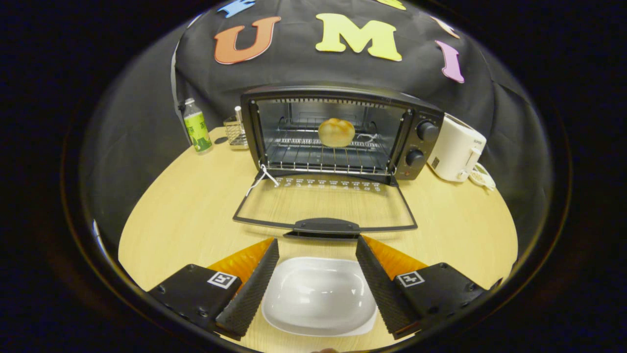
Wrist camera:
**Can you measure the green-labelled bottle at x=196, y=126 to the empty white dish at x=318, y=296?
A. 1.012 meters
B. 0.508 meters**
B

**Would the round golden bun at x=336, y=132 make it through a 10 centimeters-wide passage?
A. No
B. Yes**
B

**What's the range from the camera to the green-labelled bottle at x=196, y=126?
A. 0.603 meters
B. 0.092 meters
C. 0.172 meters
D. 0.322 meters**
D

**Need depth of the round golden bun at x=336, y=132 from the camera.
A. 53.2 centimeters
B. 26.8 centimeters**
B

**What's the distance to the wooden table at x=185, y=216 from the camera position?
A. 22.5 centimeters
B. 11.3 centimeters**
A

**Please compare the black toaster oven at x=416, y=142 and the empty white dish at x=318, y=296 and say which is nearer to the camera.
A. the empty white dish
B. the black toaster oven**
A

